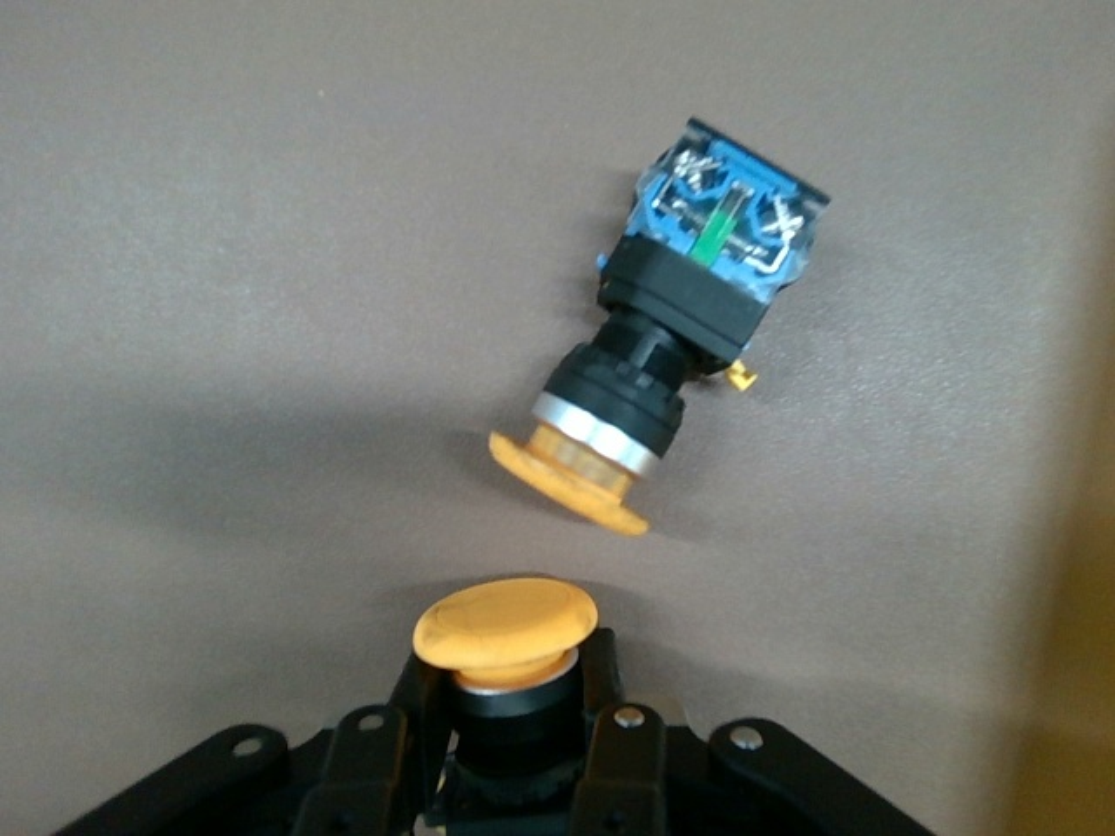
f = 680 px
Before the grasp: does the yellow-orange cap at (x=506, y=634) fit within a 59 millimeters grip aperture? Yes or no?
Yes

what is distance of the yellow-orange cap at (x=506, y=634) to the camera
131 millimeters

